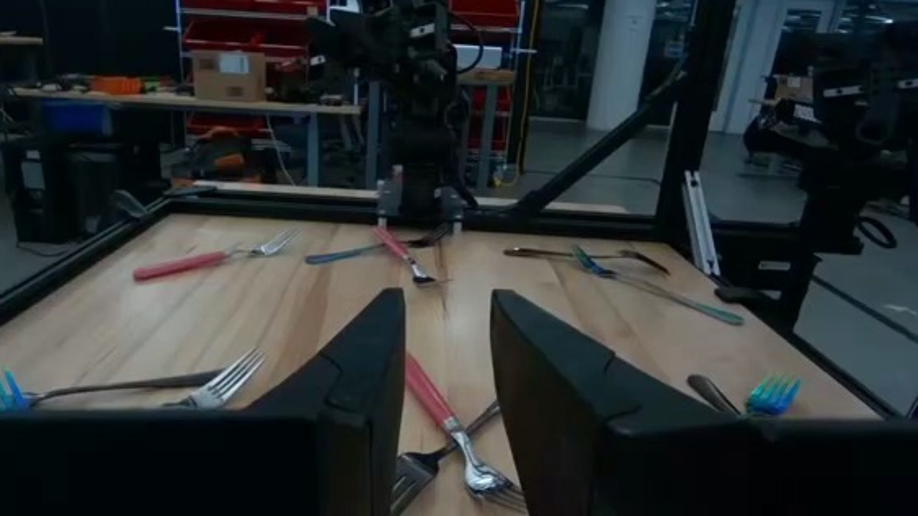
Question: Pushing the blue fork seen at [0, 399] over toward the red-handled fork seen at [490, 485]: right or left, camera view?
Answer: right

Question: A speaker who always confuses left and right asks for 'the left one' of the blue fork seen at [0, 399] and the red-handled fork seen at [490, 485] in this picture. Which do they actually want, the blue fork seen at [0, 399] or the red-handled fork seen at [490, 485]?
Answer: the red-handled fork

